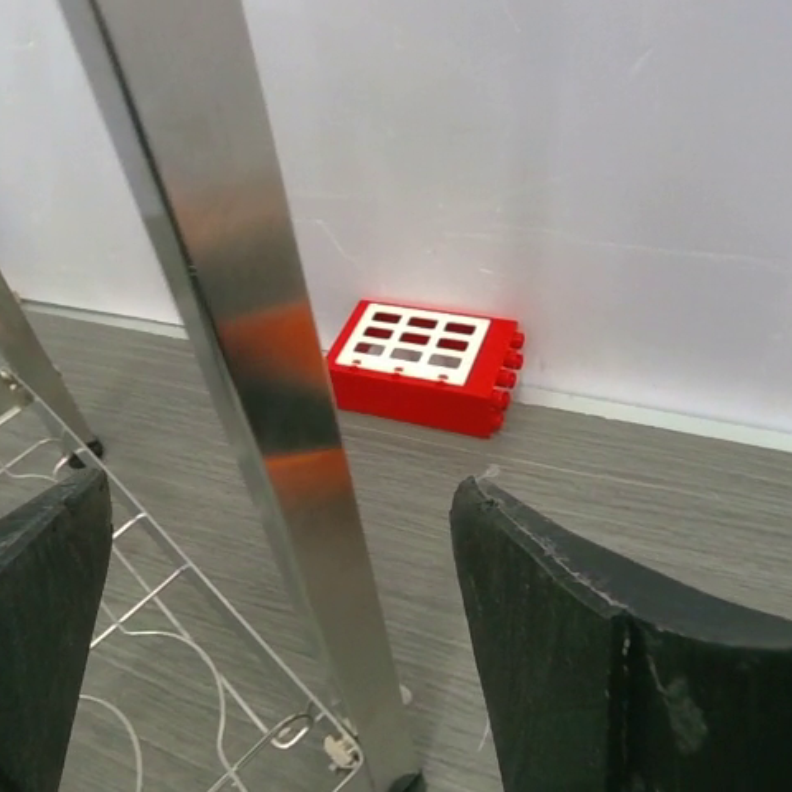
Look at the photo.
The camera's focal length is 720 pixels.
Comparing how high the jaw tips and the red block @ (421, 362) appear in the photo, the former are lower.
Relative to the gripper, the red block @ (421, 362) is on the right.
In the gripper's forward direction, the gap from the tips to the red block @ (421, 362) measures 18.4 cm.
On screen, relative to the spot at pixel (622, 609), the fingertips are higher.
